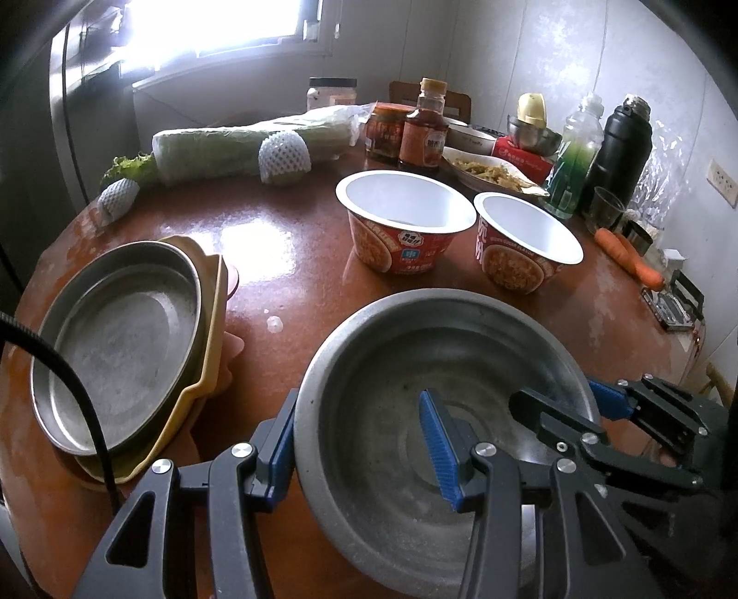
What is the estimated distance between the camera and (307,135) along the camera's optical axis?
11.82 inches

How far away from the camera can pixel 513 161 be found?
416 mm

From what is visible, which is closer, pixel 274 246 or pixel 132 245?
pixel 132 245

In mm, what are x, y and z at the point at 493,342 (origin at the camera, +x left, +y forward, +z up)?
(-72, 150, -12)

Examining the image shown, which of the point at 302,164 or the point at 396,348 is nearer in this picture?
the point at 396,348

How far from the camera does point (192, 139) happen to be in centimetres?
25.8

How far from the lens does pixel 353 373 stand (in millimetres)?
128

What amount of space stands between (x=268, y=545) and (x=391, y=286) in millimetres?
185

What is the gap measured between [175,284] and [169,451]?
0.326ft

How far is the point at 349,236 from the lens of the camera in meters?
0.247

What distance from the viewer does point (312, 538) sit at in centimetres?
10.2

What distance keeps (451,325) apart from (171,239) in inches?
7.14

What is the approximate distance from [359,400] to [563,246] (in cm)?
23.3

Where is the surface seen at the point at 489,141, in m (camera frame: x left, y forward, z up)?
(-0.244, 0.440, 0.358)

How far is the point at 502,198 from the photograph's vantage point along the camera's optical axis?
23.6 cm

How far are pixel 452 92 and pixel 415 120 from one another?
3.592 feet

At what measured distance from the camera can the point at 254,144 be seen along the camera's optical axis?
28.4cm

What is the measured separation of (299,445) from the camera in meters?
0.090

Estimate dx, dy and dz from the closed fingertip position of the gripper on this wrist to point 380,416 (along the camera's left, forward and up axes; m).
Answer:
(-0.007, 0.007, -0.014)

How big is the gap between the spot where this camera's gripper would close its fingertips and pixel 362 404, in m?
0.007

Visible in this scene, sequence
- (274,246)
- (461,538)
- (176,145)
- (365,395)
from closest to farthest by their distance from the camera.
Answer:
1. (461,538)
2. (365,395)
3. (274,246)
4. (176,145)

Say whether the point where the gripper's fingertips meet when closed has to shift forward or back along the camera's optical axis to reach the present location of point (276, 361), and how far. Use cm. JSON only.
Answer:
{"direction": "forward", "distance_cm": 3.0}

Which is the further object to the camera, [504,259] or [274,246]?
[274,246]

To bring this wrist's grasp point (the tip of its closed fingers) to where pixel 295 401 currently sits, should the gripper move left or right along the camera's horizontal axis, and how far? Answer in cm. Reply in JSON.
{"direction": "left", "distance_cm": 2.8}

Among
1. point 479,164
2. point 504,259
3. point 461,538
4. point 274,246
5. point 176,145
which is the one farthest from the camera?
point 479,164

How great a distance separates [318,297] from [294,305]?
0.018 meters

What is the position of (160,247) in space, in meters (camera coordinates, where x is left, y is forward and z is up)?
(0.129, 0.139, 0.047)
